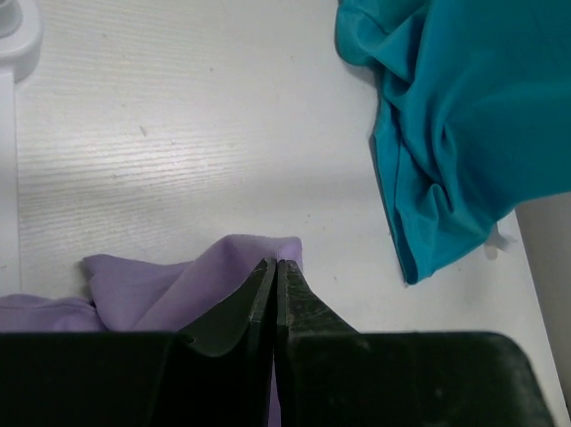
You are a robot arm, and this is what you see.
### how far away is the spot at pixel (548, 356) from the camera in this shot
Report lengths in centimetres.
54.0 centimetres.

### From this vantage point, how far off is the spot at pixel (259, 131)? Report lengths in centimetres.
31.6 centimetres.

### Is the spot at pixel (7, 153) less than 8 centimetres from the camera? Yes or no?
No.

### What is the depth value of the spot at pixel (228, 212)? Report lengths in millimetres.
285 millimetres.

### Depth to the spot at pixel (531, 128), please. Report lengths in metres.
0.378 metres.

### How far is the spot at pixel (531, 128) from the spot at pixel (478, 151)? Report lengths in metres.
0.055 metres.

